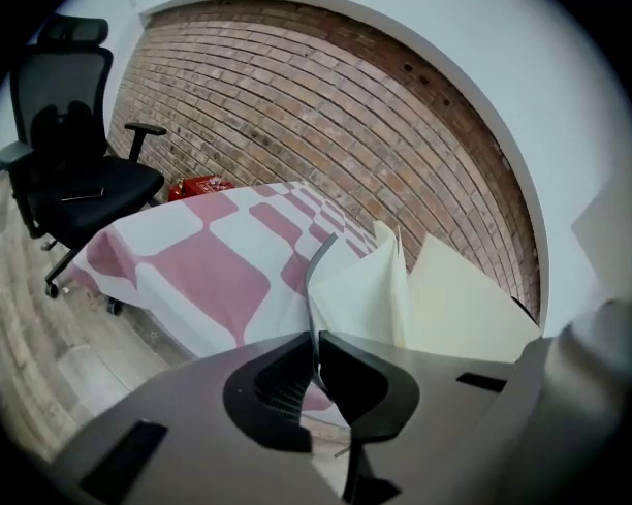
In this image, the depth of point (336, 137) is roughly 50 cm.
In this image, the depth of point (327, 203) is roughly 53 cm.
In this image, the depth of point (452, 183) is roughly 47 cm.
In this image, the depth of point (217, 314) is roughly 9 cm.
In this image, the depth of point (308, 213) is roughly 34 cm.
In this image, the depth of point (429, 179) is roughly 49 cm.
